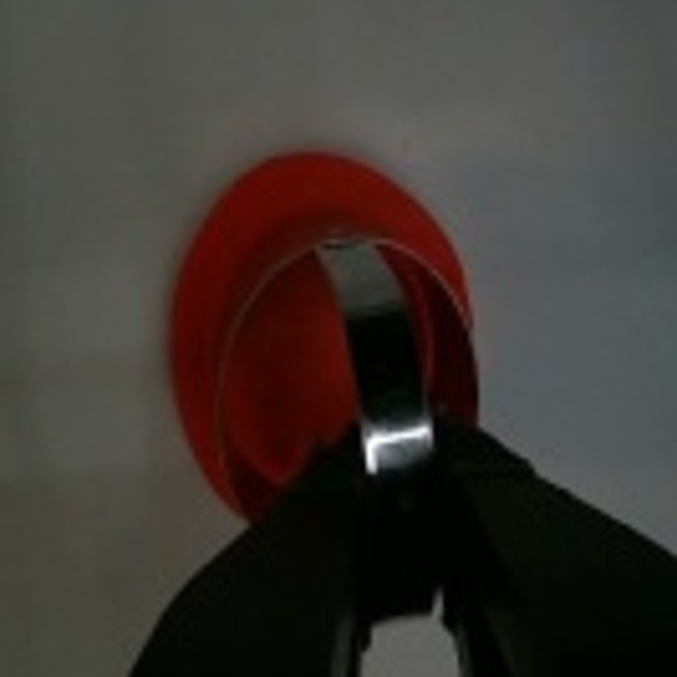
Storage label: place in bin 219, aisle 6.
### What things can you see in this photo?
There is a round red object with a shiny metal strip, a black gripper, and a plain pale grey surface behind them.

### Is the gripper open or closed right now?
It looks mostly closed

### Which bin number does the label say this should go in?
Bin 219

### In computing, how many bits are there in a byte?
Eight bits

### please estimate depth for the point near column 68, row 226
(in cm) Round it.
20cm

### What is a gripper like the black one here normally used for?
It is normally used to grasp, hold and move objects.

